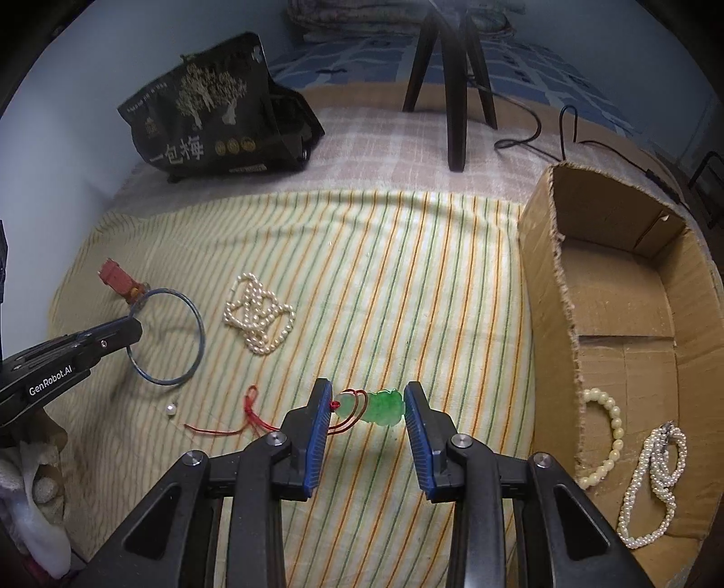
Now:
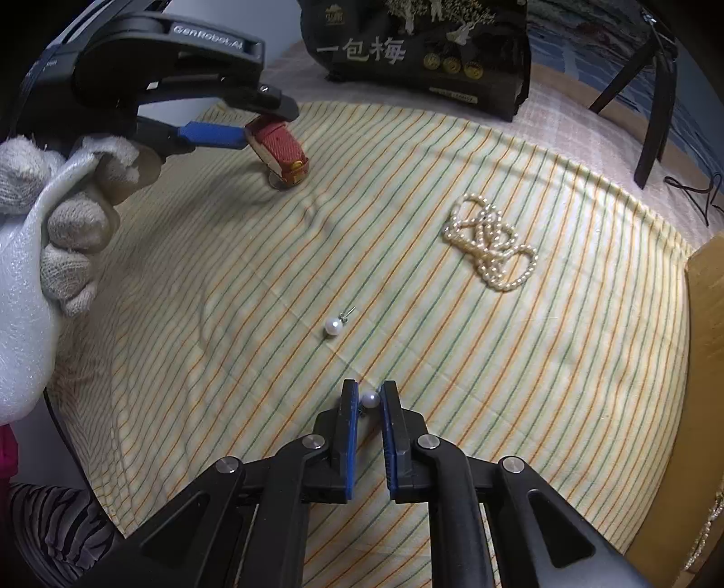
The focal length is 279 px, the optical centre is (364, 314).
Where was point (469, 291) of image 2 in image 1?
[241, 361]
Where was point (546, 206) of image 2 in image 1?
[310, 256]
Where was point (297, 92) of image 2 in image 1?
[145, 203]
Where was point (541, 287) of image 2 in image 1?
[299, 340]
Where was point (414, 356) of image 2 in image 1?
[214, 419]
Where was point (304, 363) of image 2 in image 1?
[164, 437]
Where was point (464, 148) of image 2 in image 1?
[244, 228]
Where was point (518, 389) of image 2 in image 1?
hidden
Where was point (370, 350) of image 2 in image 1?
[192, 421]
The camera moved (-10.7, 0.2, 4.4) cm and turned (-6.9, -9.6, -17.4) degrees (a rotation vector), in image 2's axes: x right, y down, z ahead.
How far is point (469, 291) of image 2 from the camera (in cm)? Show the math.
Same point in image 1: (241, 361)
Lens distortion: too large to triangulate
Depth ≈ 13.5 cm
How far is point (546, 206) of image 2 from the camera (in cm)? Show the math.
Same point in image 1: (310, 256)
Lens distortion: too large to triangulate
Depth ≈ 14.1 cm
